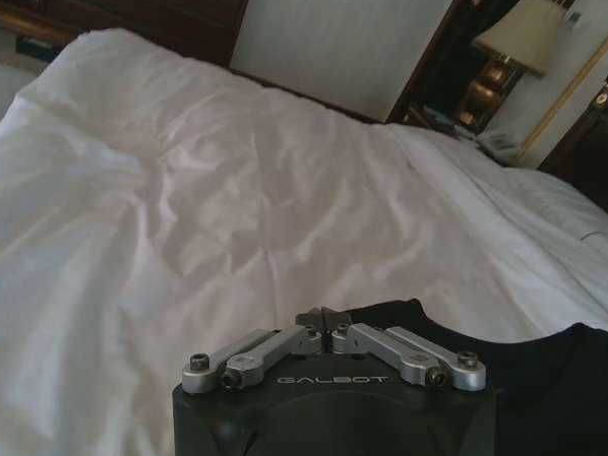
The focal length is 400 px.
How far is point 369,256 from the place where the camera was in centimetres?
79.4

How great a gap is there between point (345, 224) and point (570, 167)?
165.0 cm

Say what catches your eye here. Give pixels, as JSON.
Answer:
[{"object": "dark cloth", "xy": [541, 386]}]

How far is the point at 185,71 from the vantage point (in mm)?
1166

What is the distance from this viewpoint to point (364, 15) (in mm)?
3120

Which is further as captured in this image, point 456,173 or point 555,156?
point 555,156

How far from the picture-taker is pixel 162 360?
45.9 cm

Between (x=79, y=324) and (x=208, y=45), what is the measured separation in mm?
2559

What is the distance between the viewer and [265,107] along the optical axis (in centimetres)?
123.4

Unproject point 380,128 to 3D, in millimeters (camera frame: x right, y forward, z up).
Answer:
(306, 1605, 398)

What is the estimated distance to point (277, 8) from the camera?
9.778 ft

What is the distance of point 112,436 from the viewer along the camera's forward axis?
37.3 cm

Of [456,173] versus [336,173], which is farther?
[456,173]

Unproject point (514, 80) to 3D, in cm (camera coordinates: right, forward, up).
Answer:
(126.9, 241.2, 88.8)

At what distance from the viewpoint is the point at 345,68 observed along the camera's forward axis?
3349 millimetres

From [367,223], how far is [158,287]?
1.664 feet

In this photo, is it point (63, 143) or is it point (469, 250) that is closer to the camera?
point (63, 143)

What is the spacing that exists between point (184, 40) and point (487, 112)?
1.93 metres
